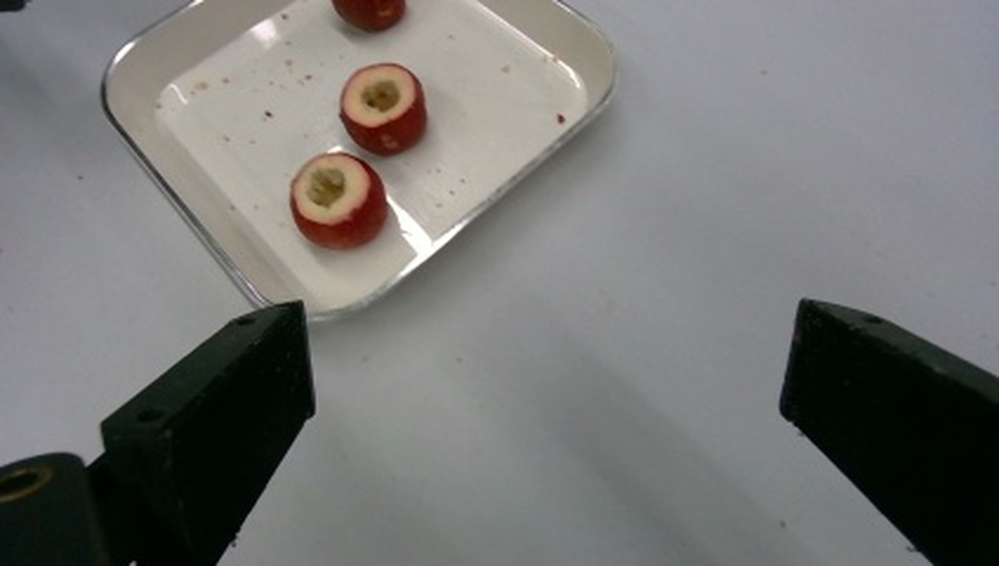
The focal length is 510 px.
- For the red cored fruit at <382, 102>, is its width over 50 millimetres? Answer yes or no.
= No
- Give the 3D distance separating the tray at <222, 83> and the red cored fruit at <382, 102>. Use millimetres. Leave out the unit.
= 76
